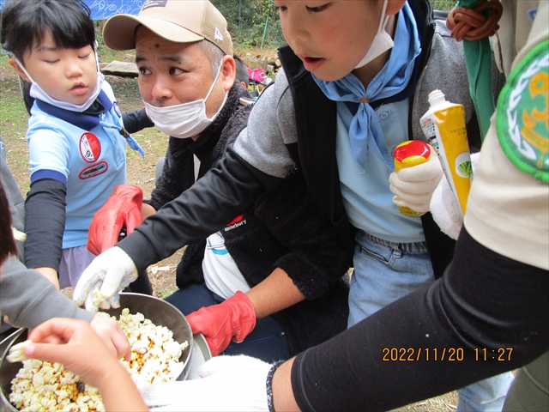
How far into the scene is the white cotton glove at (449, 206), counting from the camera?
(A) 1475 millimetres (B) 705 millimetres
B
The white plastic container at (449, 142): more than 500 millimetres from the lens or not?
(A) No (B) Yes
B
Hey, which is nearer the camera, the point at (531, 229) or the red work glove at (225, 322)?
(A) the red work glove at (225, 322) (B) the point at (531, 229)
B
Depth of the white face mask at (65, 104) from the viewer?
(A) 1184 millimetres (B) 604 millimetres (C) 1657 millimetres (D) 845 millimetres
A
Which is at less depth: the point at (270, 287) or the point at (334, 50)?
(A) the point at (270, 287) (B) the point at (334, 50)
B
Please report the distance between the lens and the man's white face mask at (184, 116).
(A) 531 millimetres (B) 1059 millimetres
B
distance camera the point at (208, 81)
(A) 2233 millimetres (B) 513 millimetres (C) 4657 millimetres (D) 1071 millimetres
D
